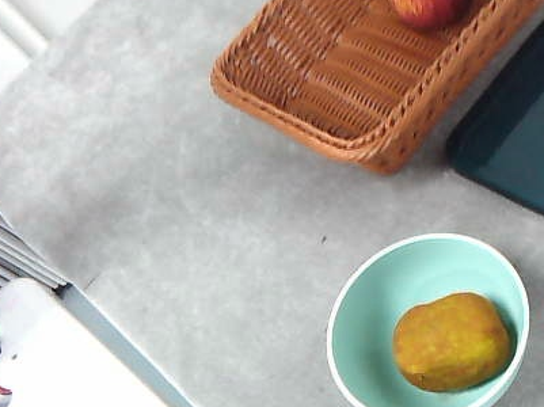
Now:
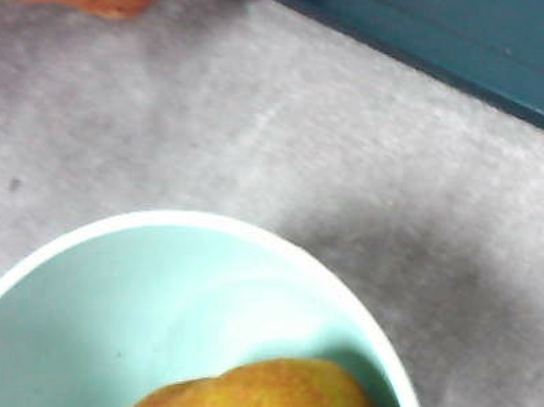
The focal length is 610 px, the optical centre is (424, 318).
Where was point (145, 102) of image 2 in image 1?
[392, 209]
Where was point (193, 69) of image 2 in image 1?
[416, 197]
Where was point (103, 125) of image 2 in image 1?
[371, 217]
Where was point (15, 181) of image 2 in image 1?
[324, 238]
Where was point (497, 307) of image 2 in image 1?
[543, 294]
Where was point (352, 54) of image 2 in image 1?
[488, 195]
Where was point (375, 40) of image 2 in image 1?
[500, 190]
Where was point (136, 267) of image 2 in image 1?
[409, 254]
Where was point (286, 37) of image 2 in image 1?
[460, 187]
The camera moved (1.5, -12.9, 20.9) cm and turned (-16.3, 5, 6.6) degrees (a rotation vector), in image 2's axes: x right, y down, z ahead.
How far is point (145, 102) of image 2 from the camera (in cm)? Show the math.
Same point in image 1: (392, 209)
Lens distortion: small
With the camera's turn undone = (392, 209) rotated by (16.3, -5, -6.6) degrees = (308, 21)
Disparity in x = 308 - 145 = 163 px
Pixels from centre = 308 - 424 = -116 px
Depth = (focal length * move right - pixels from centre * move ahead) / disparity = (610 * 1.5 - (-116) * 20.9) / 163 = (915 - (-2424.4)) / 163 = 3339.4 / 163 = 20.5 cm
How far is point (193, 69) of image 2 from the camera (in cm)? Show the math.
Same point in image 1: (416, 197)
Lens distortion: small
With the camera's turn undone = (416, 197) rotated by (16.3, -5, -6.6) degrees = (332, 4)
Disparity in x = 332 - 193 = 139 px
Pixels from centre = 332 - 424 = -92 px
Depth = (focal length * move right - pixels from centre * move ahead) / disparity = (610 * 1.5 - (-92) * 20.9) / 139 = (915 - (-1922.8)) / 139 = 2837.8 / 139 = 20.4 cm
